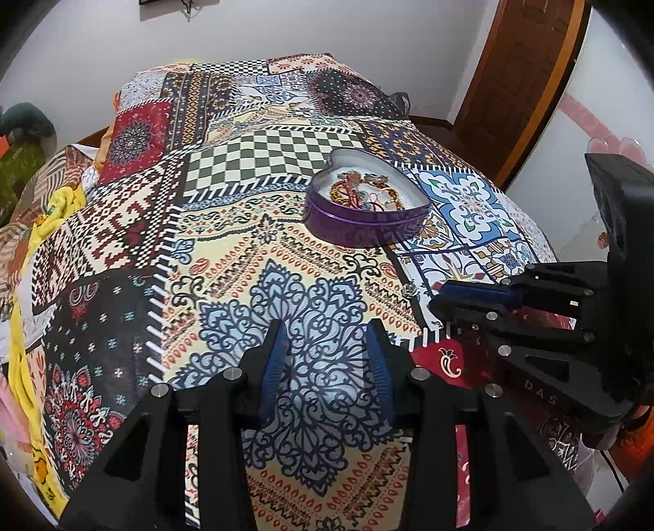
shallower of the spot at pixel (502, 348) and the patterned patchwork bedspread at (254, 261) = The spot at pixel (502, 348).
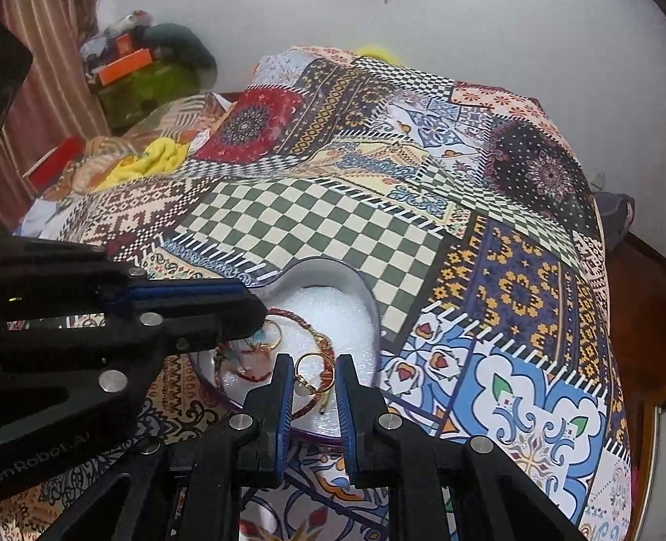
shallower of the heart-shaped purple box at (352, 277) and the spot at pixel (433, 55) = The heart-shaped purple box at (352, 277).
